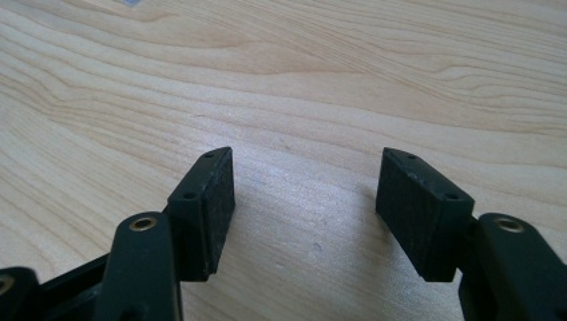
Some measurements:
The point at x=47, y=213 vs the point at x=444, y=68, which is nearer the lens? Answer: It looks like the point at x=47, y=213 is nearer.
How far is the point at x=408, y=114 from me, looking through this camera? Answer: Roughly 5 inches.
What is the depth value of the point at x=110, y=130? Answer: Approximately 5 inches.
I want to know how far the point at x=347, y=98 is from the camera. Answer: Maybe 5 inches.
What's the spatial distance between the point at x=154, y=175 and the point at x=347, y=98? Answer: The distance is about 4 inches.
